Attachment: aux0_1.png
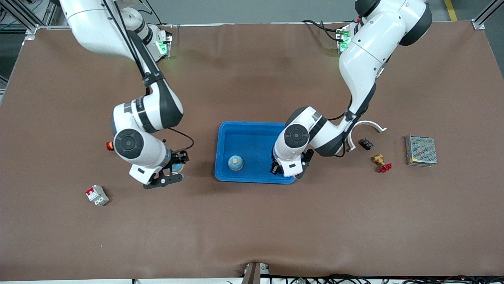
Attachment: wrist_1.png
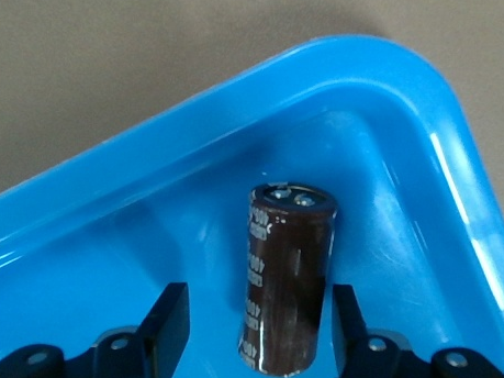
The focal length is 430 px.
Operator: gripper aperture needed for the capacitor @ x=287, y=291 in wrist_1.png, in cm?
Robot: 2.7 cm.
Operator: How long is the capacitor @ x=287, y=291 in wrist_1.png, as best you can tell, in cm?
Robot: 6.6 cm.
